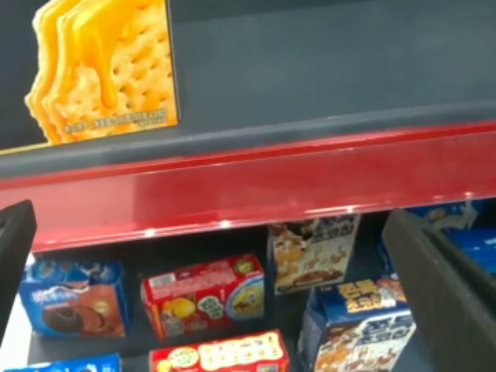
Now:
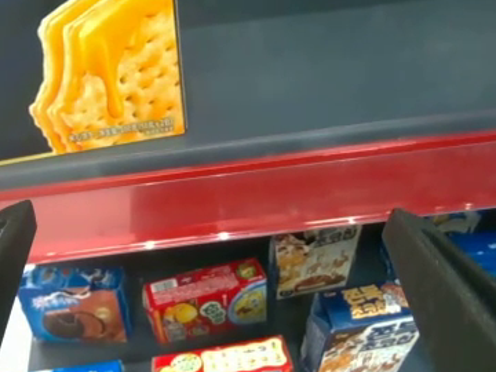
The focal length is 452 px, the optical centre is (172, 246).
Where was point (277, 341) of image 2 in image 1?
[273, 335]
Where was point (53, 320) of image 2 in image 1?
[52, 314]
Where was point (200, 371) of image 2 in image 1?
[197, 364]
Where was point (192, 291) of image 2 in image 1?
[190, 286]
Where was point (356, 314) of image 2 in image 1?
[351, 308]
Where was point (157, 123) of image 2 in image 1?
[151, 114]
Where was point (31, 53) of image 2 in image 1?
[26, 44]
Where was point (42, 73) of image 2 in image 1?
[36, 64]
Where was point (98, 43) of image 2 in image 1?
[91, 34]
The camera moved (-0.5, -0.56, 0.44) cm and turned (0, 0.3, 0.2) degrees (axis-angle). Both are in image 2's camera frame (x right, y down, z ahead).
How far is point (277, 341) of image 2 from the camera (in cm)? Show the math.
Match in image 1: (273, 335)
Lens distortion: small
With the camera's turn undone = (273, 335) rotated by (0, -0.3, -0.2) degrees = (271, 335)
Disparity in x = 271 - 277 = -6 px, too small to triangulate
Depth by eye ≈ 47.8 cm
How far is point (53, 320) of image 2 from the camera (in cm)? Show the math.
Match in image 1: (52, 314)
Lens distortion: small
With the camera's turn undone = (52, 314) rotated by (0, -0.3, -0.2) degrees = (50, 315)
Disparity in y = 315 - 320 = -5 px, too small to triangulate
Depth by eye ≈ 55.3 cm
